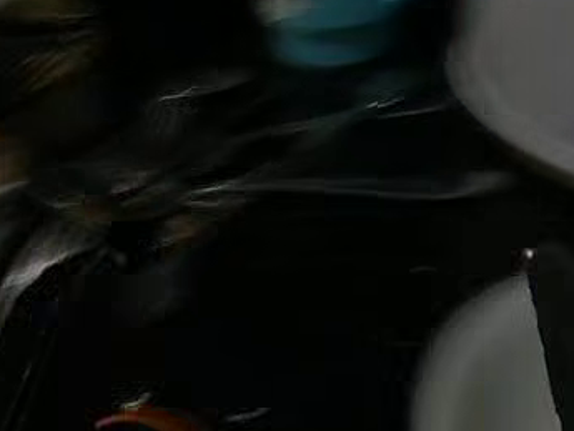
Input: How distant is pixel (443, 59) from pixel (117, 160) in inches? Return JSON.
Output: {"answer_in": 7.1}
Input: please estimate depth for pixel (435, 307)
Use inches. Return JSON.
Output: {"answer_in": 9.5}
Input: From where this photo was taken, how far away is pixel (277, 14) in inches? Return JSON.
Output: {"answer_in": 14.7}
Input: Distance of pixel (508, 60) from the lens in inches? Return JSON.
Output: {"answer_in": 11.4}
